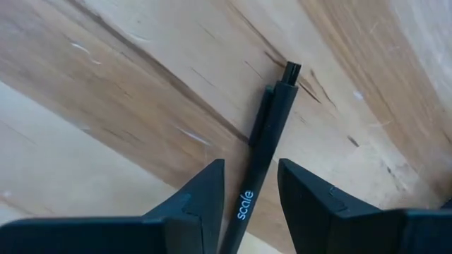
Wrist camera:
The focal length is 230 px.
Which horizontal and vertical shift centers the end effector on the black pen located at column 263, row 151, in centimeters? Reply in plain English.
Answer:
Along its own axes, the gripper should go toward the black pen located at column 263, row 151 by 0.5 centimeters right and 0.6 centimeters up.
